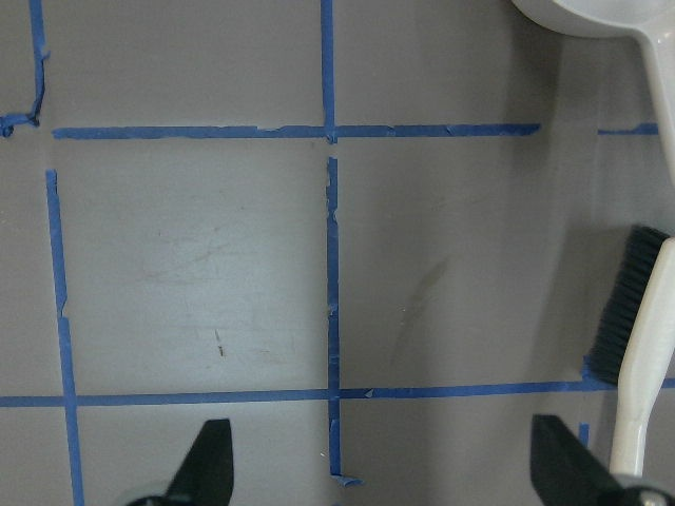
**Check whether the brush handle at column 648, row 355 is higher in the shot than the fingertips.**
yes

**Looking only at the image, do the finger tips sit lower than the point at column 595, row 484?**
no

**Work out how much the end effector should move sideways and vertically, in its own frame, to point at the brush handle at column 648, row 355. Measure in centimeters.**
right 23.8 / down 5.2

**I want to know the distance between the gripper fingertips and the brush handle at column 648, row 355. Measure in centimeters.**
34.0

